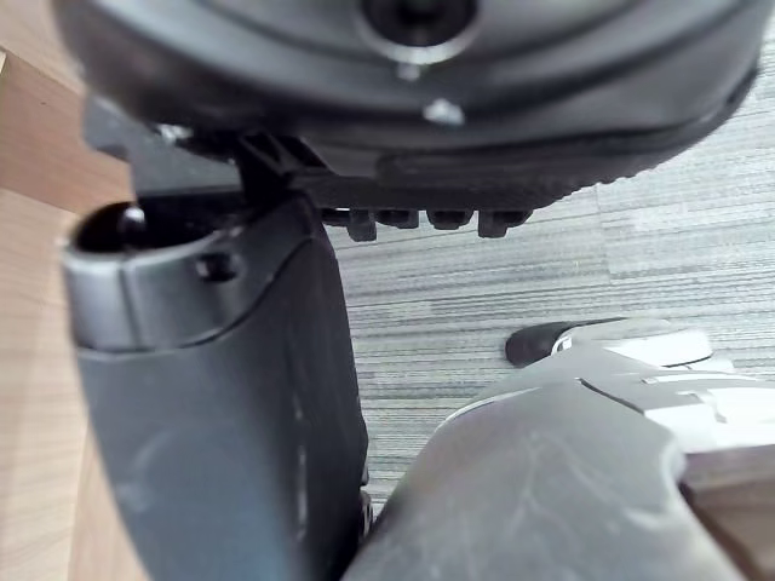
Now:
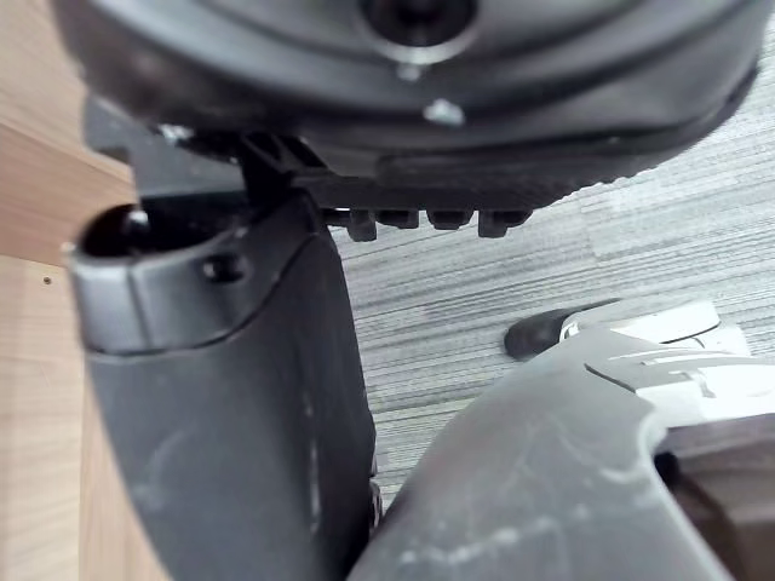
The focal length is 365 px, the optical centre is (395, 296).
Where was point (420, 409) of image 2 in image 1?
[414, 402]
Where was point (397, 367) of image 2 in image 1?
[397, 357]
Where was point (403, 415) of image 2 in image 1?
[397, 405]
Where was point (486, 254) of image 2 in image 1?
[499, 258]
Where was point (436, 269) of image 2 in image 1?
[448, 266]
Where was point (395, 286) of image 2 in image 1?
[405, 278]
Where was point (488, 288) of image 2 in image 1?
[497, 292]
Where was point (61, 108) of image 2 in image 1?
hidden
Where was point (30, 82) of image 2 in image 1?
hidden
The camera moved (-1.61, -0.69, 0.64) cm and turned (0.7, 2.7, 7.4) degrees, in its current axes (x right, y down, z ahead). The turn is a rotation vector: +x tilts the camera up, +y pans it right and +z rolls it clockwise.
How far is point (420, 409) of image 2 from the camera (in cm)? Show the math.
Match in image 1: (414, 402)
Lens distortion: small
Corrected for the turn = (414, 402) rotated by (-0.7, -2.7, -7.4) degrees = (411, 404)
Shift in x = 411 − 420 = -9 px, too small to triangulate
Depth by eye ≈ 59.7 cm
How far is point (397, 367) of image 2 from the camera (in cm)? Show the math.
Match in image 1: (397, 357)
Lens distortion: small
Corrected for the turn = (397, 357) rotated by (-0.7, -2.7, -7.4) degrees = (388, 362)
Shift in x = 388 − 397 = -9 px, too small to triangulate
Depth by eye ≈ 61.9 cm
